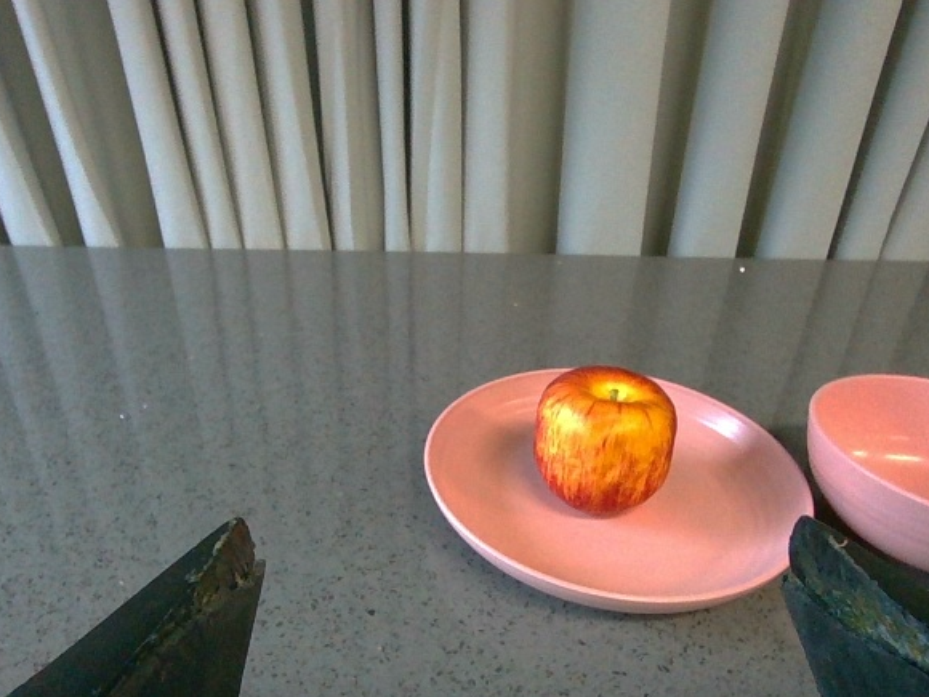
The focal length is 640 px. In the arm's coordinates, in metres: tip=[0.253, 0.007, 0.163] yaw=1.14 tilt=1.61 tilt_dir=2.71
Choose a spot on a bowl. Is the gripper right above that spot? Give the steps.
Bowl: at (897, 468)
Where the gripper would land: below the image
Offset right in the image ≈ 0.249 m
Offset up in the image ≈ 0.218 m
Image right, in the arm's axes = (cos(yaw), sin(yaw)) = (cos(1.14), sin(1.14)) = (0.418, 0.909)
Image up, in the arm's axes = (-sin(yaw), cos(yaw)) = (-0.909, 0.418)
Move = offset right · image right + offset up · image up = 0.249 · (0.418, 0.909) + 0.218 · (-0.909, 0.418) = (-0.094, 0.317) m
Target = tip + move = (0.253, 0.007) + (-0.094, 0.317) = (0.159, 0.324) m
Length of the move = √((-0.094)² + 0.317²) = 0.331 m
Lined up (within 0.02 m)? 0.331 ≥ 0.02, so no
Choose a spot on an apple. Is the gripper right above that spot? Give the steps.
Apple: at (606, 439)
Where the gripper would land: below the image
Offset right in the image ≈ 0.065 m
Offset up in the image ≈ 0.170 m
Image right, in the arm's axes = (cos(yaw), sin(yaw)) = (cos(1.14), sin(1.14)) = (0.418, 0.909)
Image up, in the arm's axes = (-sin(yaw), cos(yaw)) = (-0.909, 0.418)
Move = offset right · image right + offset up · image up = 0.065 · (0.418, 0.909) + 0.170 · (-0.909, 0.418) = (-0.127, 0.130) m
Target = tip + move = (0.253, 0.007) + (-0.127, 0.130) = (0.126, 0.137) m
Length of the move = √((-0.127)² + 0.130²) = 0.182 m
Lined up (within 0.02 m)? 0.182 ≥ 0.02, so no
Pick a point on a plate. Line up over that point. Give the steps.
Plate: at (695, 550)
Where the gripper would land: below the image
Offset right in the image ≈ 0.114 m
Offset up in the image ≈ 0.157 m
Image right, in the arm's axes = (cos(yaw), sin(yaw)) = (cos(1.14), sin(1.14)) = (0.418, 0.909)
Image up, in the arm's axes = (-sin(yaw), cos(yaw)) = (-0.909, 0.418)
Move = offset right · image right + offset up · image up = 0.114 · (0.418, 0.909) + 0.157 · (-0.909, 0.418) = (-0.095, 0.169) m
Target = tip + move = (0.253, 0.007) + (-0.095, 0.169) = (0.158, 0.176) m
Length of the move = √((-0.095)² + 0.169²) = 0.194 m
Lined up already (within 0.02 m)? 0.194 ≥ 0.02, so no
